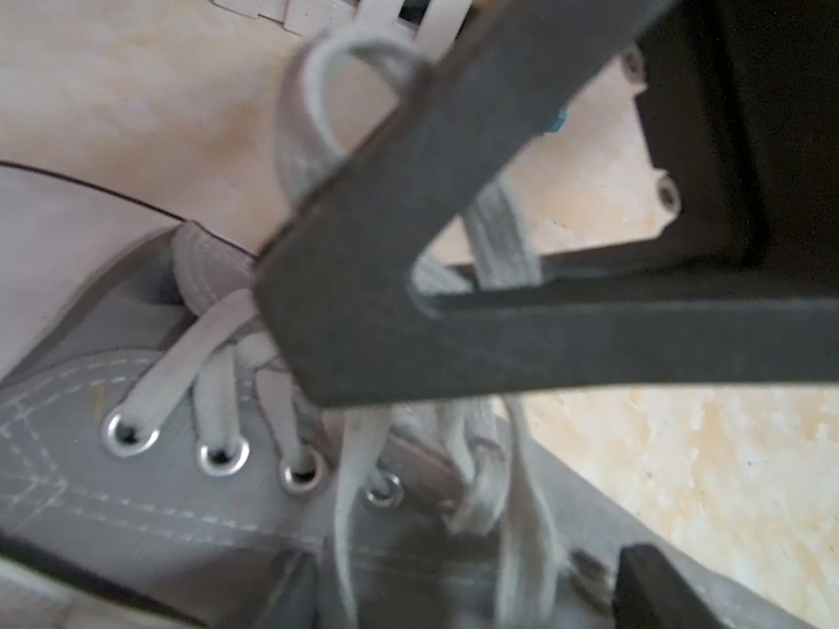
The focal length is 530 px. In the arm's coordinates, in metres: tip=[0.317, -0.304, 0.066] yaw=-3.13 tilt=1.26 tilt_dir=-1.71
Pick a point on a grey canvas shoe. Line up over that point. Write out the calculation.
Grey canvas shoe: at (36, 406)
Spot straight below the gripper: (463, 578)
Offset right in the picture ≈ -0.077 m
Offset up in the picture ≈ 0.019 m
Picture right, in the arm's axes = (cos(yaw), sin(yaw)) = (cos(-3.13), sin(-3.13)) = (-1.000, -0.012)
Picture up, in the arm's axes = (-sin(yaw), cos(yaw)) = (0.012, -1.000)
Move = offset right · picture right + offset up · picture up = -0.077 · (-1.000, -0.012) + 0.019 · (0.012, -1.000) = (0.077, -0.018) m
New position = tip + move = (0.317, -0.304) + (0.077, -0.018) = (0.394, -0.322) m
Distance to move = √(0.077² + (-0.018)²) = 0.079 m
Lined up already (within 0.02 m)? 0.079 ≥ 0.02, so no
